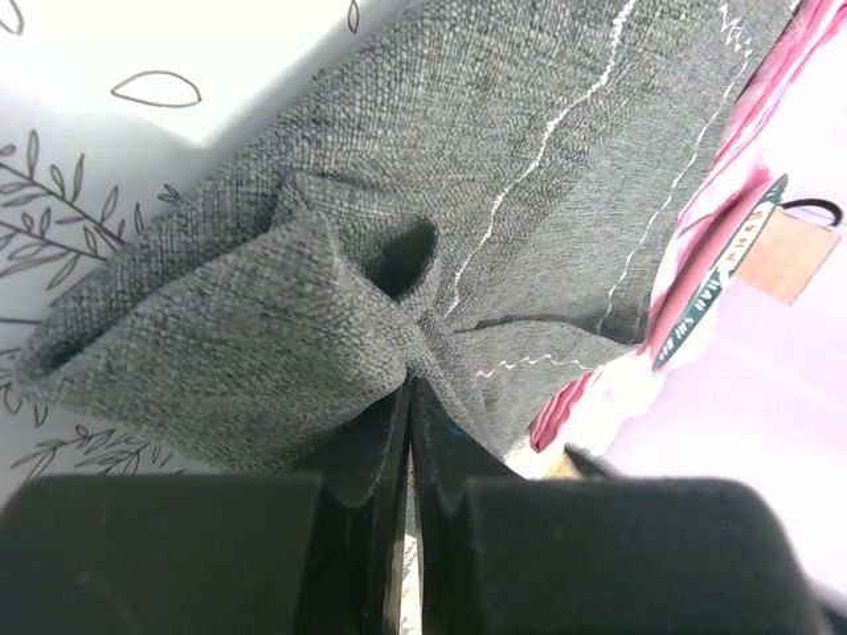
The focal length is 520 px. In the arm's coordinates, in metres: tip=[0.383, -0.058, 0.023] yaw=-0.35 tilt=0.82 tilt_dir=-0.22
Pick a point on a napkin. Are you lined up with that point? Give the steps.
Napkin: pixel (530, 172)
Where the gripper would land if lowered straight down: (390, 371)
Gap right in the picture ~ 0.036 m
Gap up in the picture ~ 0.056 m
Picture right, in the arm's axes = (cos(yaw), sin(yaw)) = (cos(-0.35), sin(-0.35)) = (0.939, -0.343)
Picture up, in the arm's axes = (-sin(yaw), cos(yaw)) = (0.343, 0.939)
Move = gap right * picture right + gap up * picture up = 0.036 * (0.939, -0.343) + 0.056 * (0.343, 0.939) = (0.053, 0.040) m
New position = tip + move = (0.383, -0.058) + (0.053, 0.040) = (0.436, -0.018) m
Distance to move = sqrt(0.053**2 + 0.040**2) = 0.066 m
Lined up (within 0.02 m)? 0.066 >= 0.02, so no
